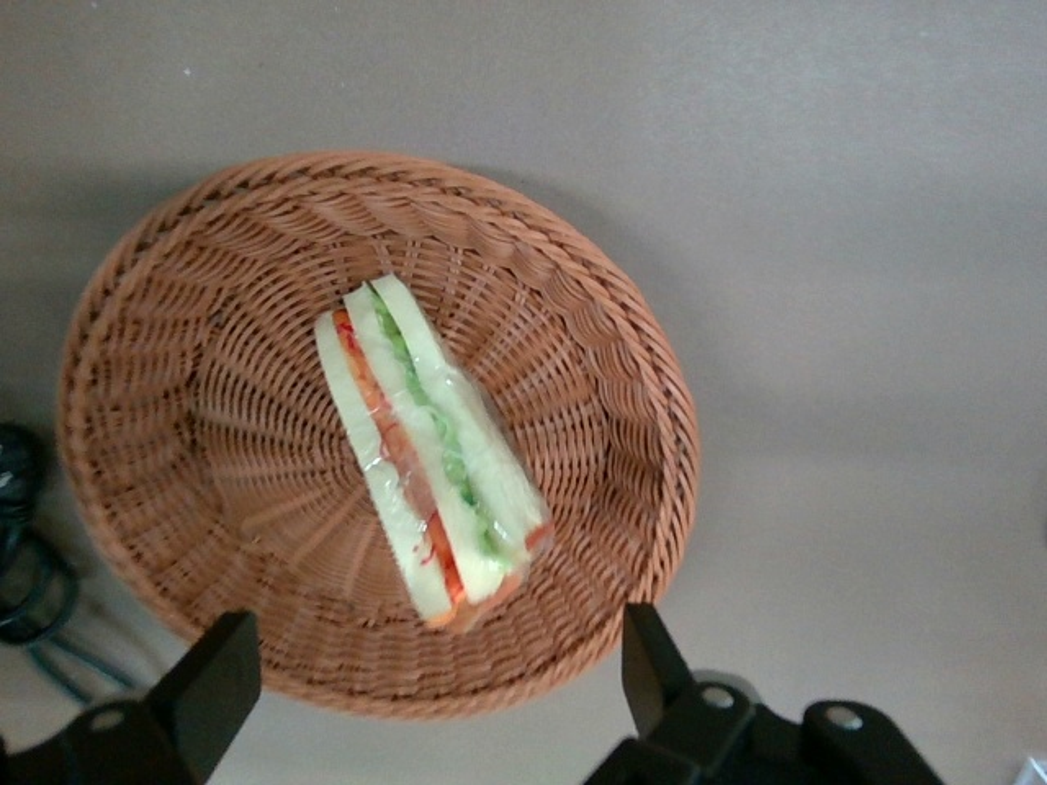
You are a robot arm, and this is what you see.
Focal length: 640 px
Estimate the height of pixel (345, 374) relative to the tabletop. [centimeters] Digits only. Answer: 6.1
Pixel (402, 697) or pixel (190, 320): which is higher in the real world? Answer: pixel (402, 697)
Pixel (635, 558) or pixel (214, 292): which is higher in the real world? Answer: pixel (635, 558)
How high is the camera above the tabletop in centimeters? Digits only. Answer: 30.5
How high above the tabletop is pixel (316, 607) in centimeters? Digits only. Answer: 1.9
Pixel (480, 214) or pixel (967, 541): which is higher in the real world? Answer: pixel (480, 214)
